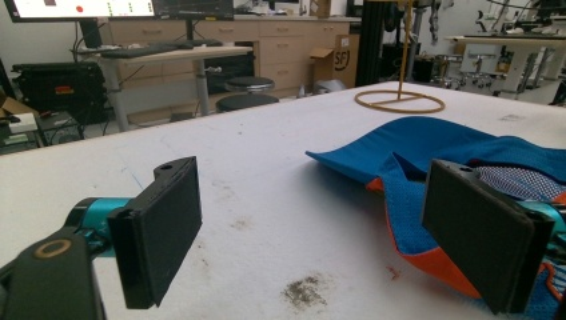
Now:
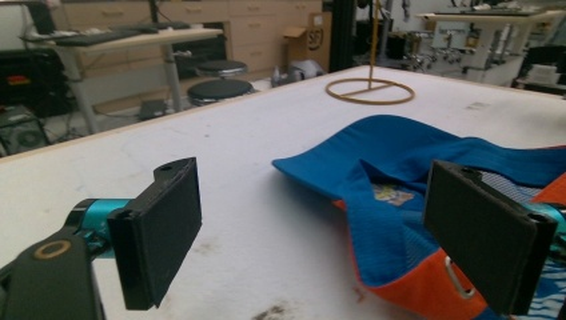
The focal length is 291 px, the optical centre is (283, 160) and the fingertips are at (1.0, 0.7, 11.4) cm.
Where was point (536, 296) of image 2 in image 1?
out of view
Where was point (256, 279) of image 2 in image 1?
[291, 253]
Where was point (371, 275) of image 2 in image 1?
[408, 246]
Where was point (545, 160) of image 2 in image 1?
out of view
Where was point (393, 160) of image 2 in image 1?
[426, 158]
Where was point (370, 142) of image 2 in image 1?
[403, 140]
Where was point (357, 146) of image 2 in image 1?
[388, 144]
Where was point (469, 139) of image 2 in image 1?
[505, 137]
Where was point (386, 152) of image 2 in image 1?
[419, 150]
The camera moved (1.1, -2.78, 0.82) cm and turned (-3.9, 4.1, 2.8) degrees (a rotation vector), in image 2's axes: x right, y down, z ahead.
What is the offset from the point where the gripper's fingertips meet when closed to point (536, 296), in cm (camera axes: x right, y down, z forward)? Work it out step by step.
Match in image 1: out of view, so can't triangulate
Depth by eye ≈ 15.9 cm
Right of the camera ≈ 14.0 cm
Down from the camera ≈ 7.5 cm
Offset = (right, down, depth) - fingertips = (14.0, 7.5, 15.9) - (1.0, 0.7, 11.4) = (13.0, 6.8, 4.5) cm
Between the fingers? no
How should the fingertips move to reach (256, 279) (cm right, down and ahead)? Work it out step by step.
Match in image 1: (291, 253)
Lens distortion: small
Without the rotation = (291, 253) rotated by (3.9, -4.1, -2.8) degrees = (274, 232)
Disparity in y = 232 - 279 = -47 px
Pixels from centre = 232 - 160 = 72 px
Depth = (focal length × move down - pixels from centre × move ahead) / disparity = (291 × (-2.78) - 72 × 0.82) / (-47) = (-808.98 - 59.04) / (-47) = -868.02 / (-47) = 18.5 cm
Right of the camera = (x - centre x) × depth / focal length = (256 - 283) × 18.5 / 291 = -1.7 cm
Down from the camera = (y - centre y) × depth / focal length = (279 - 160) × 18.5 / 291 = 7.6 cm
Offset = (right, down, depth) - fingertips = (-1.7, 7.6, 18.5) - (1.0, 0.7, 11.4) = (-2.7, 6.9, 7.1) cm
Between the fingers? no
